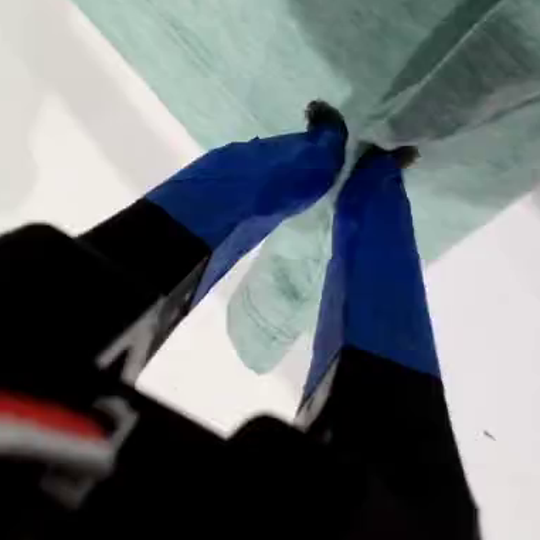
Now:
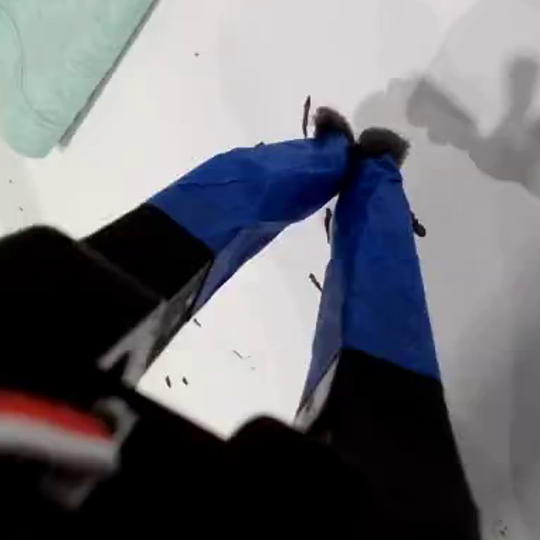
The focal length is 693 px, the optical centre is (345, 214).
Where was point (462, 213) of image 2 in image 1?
out of view
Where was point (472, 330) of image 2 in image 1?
out of view
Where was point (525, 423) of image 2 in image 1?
out of view
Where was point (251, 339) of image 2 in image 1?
out of view
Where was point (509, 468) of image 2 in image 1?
out of view
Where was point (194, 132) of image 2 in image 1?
out of view
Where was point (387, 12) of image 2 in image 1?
out of view
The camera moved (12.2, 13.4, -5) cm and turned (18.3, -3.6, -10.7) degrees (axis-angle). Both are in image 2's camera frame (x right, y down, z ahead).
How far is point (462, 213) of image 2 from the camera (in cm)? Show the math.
Match in image 1: out of view, so can't triangulate
Depth by eye: about 16.1 cm
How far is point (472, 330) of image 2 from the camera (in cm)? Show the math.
Match in image 1: out of view, so can't triangulate
Depth by eye: about 16.6 cm
